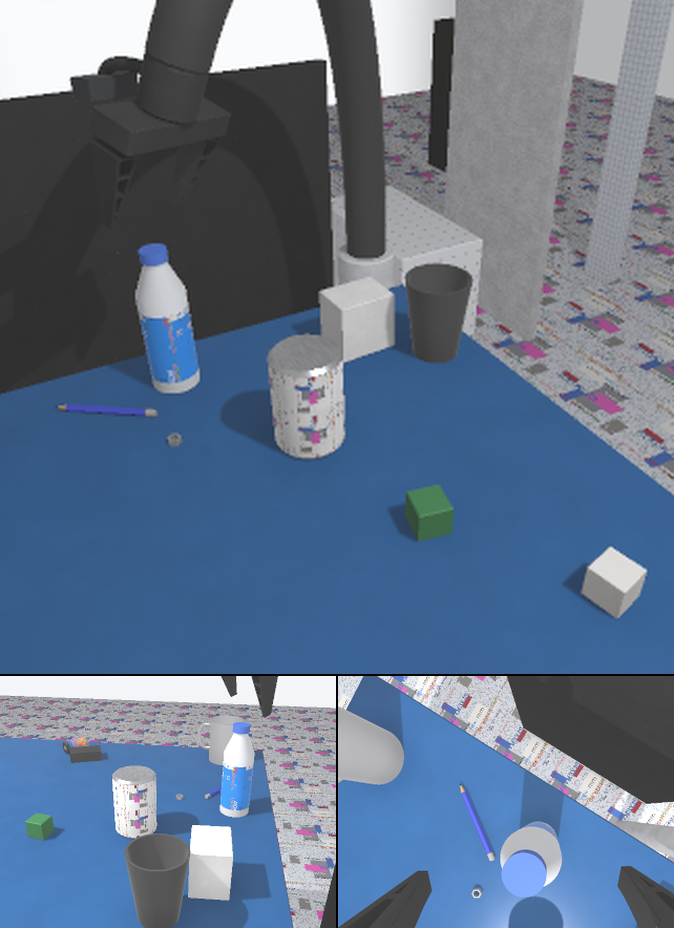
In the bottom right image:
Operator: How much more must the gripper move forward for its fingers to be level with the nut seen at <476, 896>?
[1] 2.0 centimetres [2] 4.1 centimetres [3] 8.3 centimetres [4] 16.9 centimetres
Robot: 4
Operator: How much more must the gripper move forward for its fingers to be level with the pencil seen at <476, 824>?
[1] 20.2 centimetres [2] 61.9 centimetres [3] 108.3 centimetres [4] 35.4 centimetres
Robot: 1
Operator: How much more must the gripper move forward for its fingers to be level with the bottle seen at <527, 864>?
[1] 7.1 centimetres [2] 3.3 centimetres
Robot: 2
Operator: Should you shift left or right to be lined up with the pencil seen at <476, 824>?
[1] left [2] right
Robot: 1
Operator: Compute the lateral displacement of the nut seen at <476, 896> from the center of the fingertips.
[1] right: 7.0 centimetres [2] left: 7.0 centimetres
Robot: 2
